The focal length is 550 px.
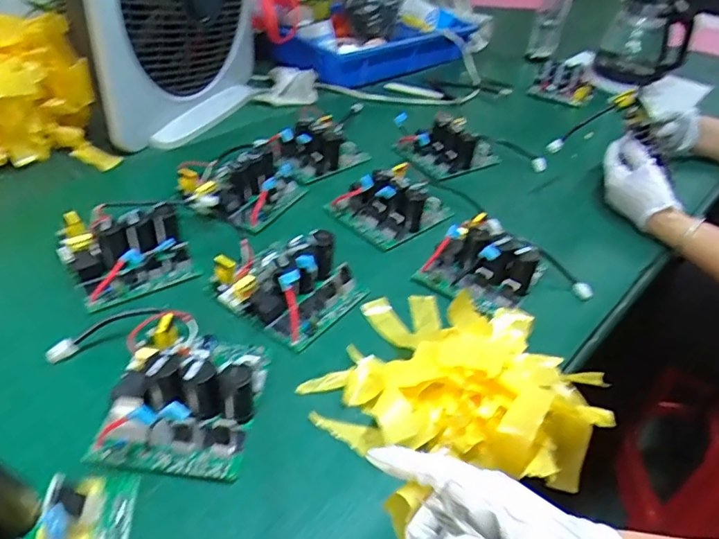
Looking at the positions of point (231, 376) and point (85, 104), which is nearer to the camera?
point (231, 376)

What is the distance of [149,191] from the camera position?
0.803 metres

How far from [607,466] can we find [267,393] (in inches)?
32.93

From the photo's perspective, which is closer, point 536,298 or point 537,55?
point 536,298

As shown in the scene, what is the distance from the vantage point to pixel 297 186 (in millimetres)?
752

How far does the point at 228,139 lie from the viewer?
2.809 feet

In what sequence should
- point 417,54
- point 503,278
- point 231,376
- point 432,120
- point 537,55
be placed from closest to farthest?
1. point 231,376
2. point 503,278
3. point 432,120
4. point 417,54
5. point 537,55

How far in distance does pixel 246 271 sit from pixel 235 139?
0.320m

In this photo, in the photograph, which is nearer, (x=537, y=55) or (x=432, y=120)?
(x=432, y=120)

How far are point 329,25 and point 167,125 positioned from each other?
0.392 metres

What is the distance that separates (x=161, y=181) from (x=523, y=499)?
2.239 feet

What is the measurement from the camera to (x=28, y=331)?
0.759m

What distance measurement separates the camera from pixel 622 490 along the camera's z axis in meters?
1.045

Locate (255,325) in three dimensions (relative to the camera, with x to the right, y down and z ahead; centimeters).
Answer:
(-10.7, 5.7, 56.3)

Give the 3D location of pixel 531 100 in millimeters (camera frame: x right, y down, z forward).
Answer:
(389, -381, 1236)

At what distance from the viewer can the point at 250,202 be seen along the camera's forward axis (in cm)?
72.2

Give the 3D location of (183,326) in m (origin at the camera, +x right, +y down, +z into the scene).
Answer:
(-0.170, 0.055, 0.527)

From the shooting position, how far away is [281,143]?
81.8cm

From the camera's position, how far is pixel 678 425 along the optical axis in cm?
130.3

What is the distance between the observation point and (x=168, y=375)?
442 mm

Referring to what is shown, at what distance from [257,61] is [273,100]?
0.440ft

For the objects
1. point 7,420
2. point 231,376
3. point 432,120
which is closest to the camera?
point 231,376

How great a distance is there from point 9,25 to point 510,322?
709 millimetres
